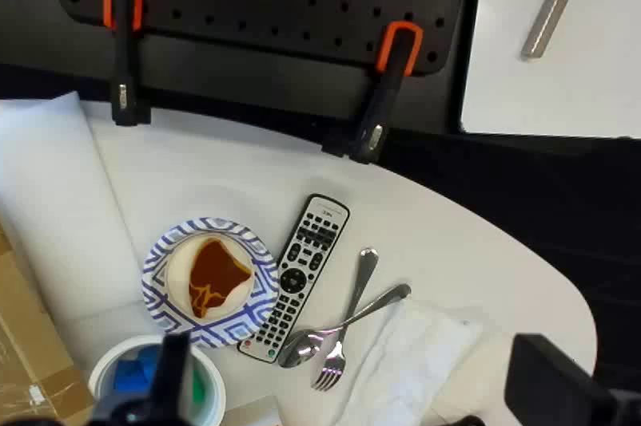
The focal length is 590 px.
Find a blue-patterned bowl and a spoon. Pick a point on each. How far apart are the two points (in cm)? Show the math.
Blue-patterned bowl: at (220, 332), depth ≈ 66.7 cm
Spoon: at (302, 345), depth ≈ 70.8 cm
Offset across the image ≈ 9.9 cm
Depth offset = 70.8 - 66.7 = 4.1 cm
Total distance = √(offset across the image² + depth offset²) = √(9.9² + 4.1²) = 10.7 cm
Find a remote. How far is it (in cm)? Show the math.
Location: (324, 216)
Edges: (256, 358), (332, 199)
Apparent size = √((332 - 256)² + (358 - 199)²) = 176 px
Real size ≈ 20.9 cm
Depth = focal length × real size / apparent size = 590 × 20.9 / 176 = 70.1 cm
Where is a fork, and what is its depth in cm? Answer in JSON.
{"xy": [334, 364], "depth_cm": 72.6}
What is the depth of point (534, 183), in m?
1.55
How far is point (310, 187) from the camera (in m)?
0.65
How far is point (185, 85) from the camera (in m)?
0.56
